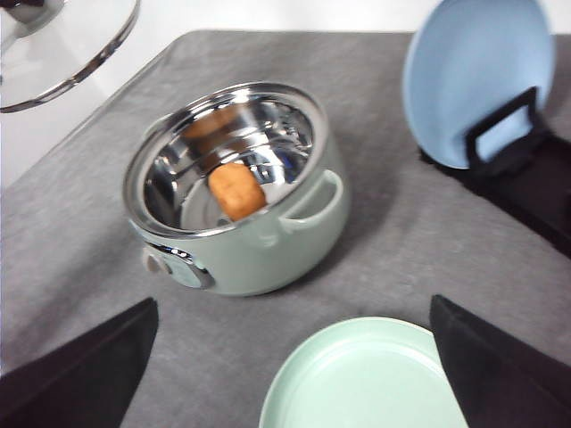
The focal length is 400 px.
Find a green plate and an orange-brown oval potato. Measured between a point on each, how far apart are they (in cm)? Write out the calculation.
Green plate: pixel (366, 372), depth ~ 37.5 cm
Orange-brown oval potato: pixel (236, 191), depth ~ 44.9 cm
Difference in the image plane ~ 21.6 cm
Depth difference = 44.9 - 37.5 = 7.4 cm
Straight-line distance = sqrt(difference in the image plane**2 + depth difference**2) = sqrt(21.6**2 + 7.4**2) = 22.8 cm
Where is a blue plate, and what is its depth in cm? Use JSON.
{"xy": [478, 53], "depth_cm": 44.8}
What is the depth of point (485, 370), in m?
0.094
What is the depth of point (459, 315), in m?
0.111
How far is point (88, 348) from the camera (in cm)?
9.1
